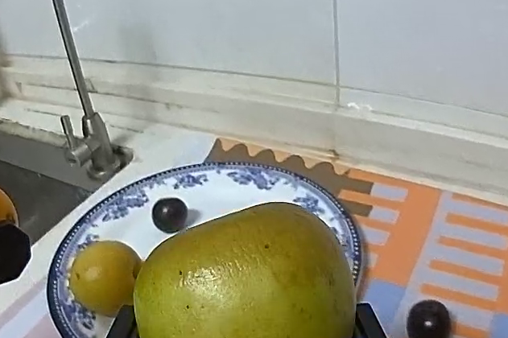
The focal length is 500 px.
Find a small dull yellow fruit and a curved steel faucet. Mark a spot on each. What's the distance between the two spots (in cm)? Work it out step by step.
Small dull yellow fruit: at (101, 276), depth: about 29.1 cm
Curved steel faucet: at (92, 153), depth: about 47.4 cm
Difference in the image plane: about 10.7 cm
Depth difference = 47.4 - 29.1 = 18.3 cm
Total distance = sqrt(difference in the image plane^2 + depth difference^2) = sqrt(10.7^2 + 18.3^2) = 21.2 cm
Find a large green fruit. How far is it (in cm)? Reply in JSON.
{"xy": [244, 302], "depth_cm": 8.9}
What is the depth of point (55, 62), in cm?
60.3
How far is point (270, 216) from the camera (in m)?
0.102
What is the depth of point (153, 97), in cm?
52.7
